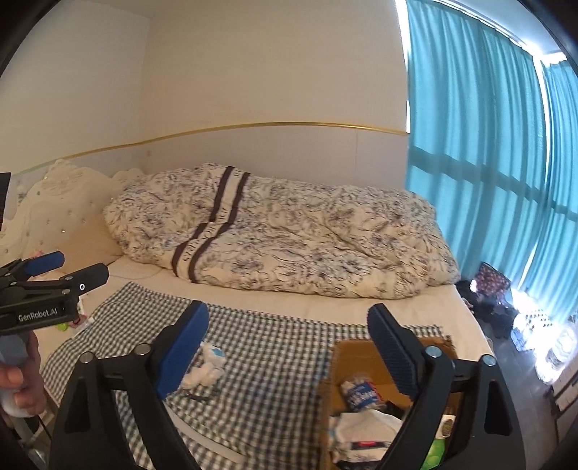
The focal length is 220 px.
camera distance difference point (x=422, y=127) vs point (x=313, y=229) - 18.2 cm
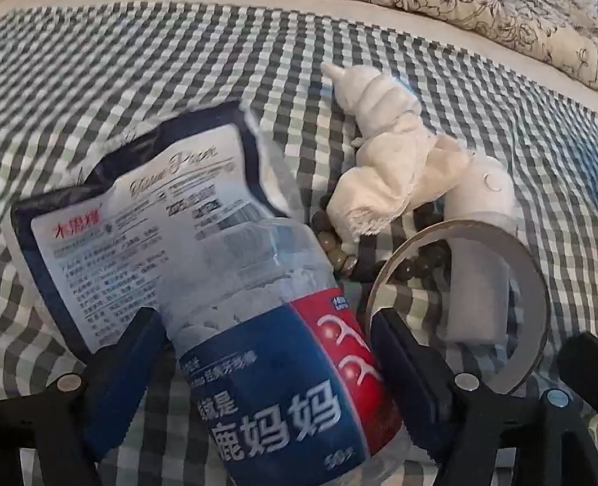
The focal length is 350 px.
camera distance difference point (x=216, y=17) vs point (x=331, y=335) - 21.4 cm
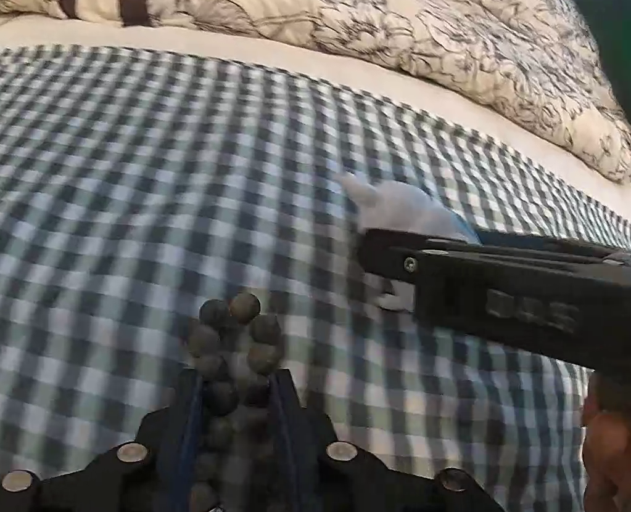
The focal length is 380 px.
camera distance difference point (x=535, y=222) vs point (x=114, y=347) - 15.9 cm
